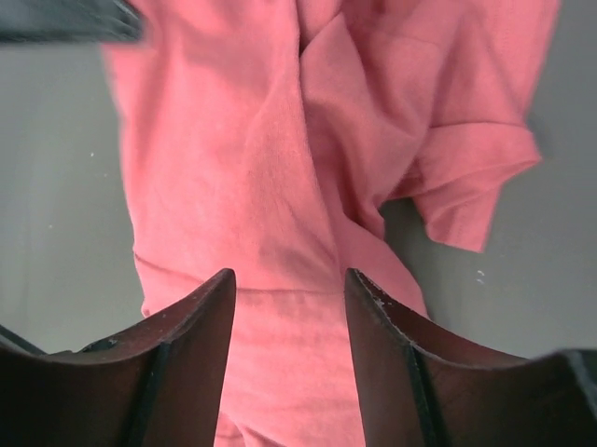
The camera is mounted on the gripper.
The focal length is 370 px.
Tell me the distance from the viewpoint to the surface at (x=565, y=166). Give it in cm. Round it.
19 cm.
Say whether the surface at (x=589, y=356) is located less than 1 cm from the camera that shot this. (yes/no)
No.
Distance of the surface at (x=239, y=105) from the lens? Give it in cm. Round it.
16 cm.
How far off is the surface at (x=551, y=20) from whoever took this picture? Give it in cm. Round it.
18 cm.
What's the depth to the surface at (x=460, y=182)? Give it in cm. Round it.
20 cm.
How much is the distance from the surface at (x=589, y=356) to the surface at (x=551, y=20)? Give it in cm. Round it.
21 cm.
